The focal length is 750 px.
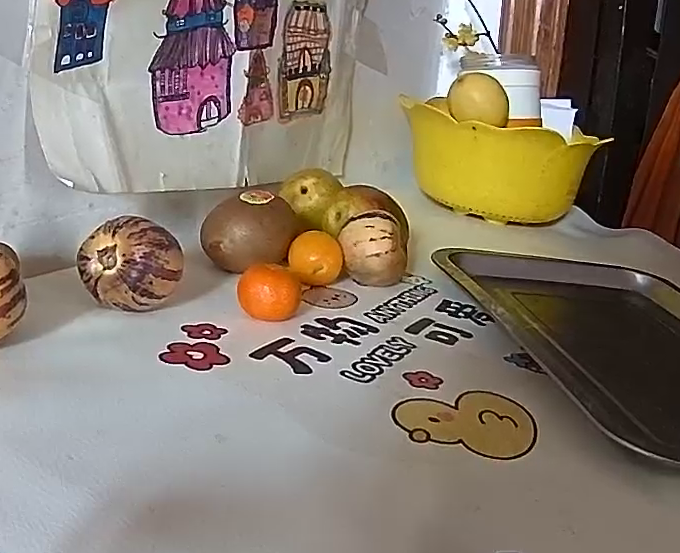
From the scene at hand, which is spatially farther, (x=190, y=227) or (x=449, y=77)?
(x=449, y=77)

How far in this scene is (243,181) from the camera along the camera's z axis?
54.1 cm

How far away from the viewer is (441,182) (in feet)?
2.350

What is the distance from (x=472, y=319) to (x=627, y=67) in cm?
75.0

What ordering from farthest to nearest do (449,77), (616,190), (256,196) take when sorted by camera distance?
(616,190) > (449,77) > (256,196)

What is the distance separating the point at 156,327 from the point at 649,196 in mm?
1008

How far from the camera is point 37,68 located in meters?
0.369

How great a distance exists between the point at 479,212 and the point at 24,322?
0.481 metres

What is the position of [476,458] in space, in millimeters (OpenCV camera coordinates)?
(54, 69, 280)

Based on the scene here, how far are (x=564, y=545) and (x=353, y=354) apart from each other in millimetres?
155

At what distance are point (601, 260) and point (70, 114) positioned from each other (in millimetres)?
470

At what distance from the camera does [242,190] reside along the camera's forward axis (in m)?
0.560

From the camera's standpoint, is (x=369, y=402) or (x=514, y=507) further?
(x=369, y=402)

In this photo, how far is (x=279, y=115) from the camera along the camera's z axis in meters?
0.573

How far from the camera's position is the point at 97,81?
0.411 meters

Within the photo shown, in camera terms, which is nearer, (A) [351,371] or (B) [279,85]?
(A) [351,371]

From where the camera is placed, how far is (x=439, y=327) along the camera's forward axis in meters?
0.415

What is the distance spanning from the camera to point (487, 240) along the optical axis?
2.125 ft

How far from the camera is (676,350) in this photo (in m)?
0.443

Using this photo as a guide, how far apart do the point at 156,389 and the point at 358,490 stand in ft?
0.321

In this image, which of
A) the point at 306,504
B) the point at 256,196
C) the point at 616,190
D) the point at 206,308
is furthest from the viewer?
the point at 616,190

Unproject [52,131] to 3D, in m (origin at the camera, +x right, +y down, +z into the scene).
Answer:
(-0.153, -0.083, 0.378)

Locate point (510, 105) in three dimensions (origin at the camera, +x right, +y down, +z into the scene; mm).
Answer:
(164, -165, 687)
